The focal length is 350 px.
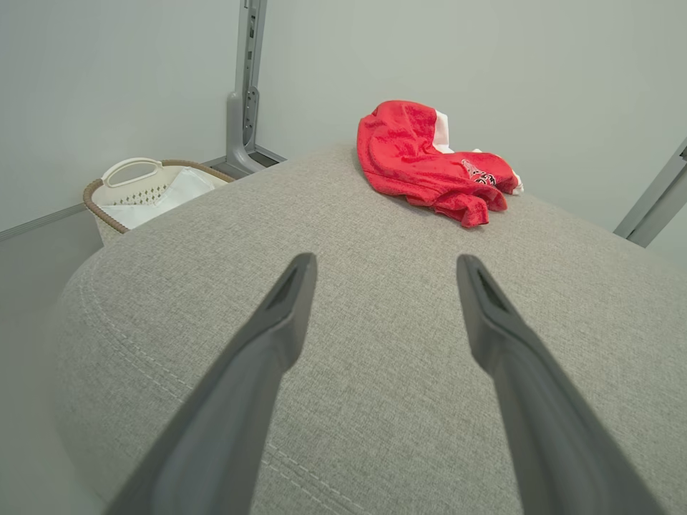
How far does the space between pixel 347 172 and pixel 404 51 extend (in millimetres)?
510

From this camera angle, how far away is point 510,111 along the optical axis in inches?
27.29

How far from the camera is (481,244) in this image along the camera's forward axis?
1.077 ft

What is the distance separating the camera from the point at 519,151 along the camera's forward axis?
718 mm

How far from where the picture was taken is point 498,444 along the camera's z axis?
0.638 ft

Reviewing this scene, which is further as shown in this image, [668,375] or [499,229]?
[499,229]

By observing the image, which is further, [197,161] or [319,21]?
[197,161]

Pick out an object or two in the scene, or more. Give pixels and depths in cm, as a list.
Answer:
- garment (429, 169): 35.2 cm

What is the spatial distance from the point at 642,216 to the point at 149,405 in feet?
2.90

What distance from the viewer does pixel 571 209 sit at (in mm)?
719

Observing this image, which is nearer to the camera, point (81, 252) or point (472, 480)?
point (472, 480)

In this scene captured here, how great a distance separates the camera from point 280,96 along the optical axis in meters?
0.93

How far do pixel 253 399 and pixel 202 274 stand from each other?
0.655 ft

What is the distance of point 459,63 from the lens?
698 mm

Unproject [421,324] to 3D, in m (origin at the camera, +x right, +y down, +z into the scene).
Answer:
(0.055, 0.047, 0.244)

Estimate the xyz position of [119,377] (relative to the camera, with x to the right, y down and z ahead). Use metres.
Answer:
(-0.134, 0.072, 0.219)

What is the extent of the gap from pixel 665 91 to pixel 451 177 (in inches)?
22.36

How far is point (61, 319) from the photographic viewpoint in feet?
0.81
